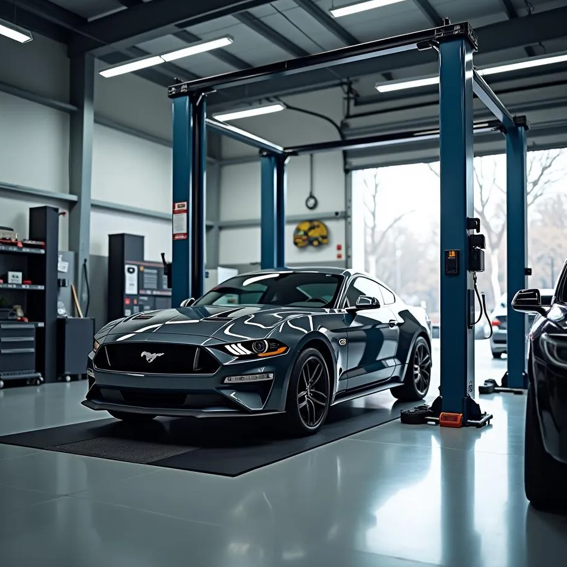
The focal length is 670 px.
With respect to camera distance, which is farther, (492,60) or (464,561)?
(492,60)

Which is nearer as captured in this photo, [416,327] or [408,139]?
[416,327]

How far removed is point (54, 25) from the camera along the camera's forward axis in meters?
11.9

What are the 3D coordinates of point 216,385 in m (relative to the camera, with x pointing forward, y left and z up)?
(4.35, 0.43, -0.66)

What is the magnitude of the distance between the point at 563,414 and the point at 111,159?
11895 mm

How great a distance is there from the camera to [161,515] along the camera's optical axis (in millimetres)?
3000

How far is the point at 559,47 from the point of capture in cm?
1253

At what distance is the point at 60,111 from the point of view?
11.9 metres

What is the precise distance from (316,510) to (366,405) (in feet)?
11.9

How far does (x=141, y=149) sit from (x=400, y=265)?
30.0 feet

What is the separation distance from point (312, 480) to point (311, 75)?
11021mm

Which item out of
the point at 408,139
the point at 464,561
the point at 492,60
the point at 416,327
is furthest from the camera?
the point at 492,60

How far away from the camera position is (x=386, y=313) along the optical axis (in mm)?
6294

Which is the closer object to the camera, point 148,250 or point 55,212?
point 55,212

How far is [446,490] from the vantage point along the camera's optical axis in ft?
11.4

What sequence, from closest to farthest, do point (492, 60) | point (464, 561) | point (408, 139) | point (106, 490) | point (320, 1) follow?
point (464, 561)
point (106, 490)
point (408, 139)
point (320, 1)
point (492, 60)

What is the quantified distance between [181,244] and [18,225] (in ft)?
17.5

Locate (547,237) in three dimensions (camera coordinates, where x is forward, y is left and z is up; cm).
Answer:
(1572, -613, 107)

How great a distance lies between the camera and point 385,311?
629 cm

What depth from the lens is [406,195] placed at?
1677 centimetres

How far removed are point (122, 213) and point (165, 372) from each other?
944cm

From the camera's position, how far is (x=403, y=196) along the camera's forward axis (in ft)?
55.0

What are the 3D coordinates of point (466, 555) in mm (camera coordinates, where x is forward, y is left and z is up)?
(2518, -684, -1018)
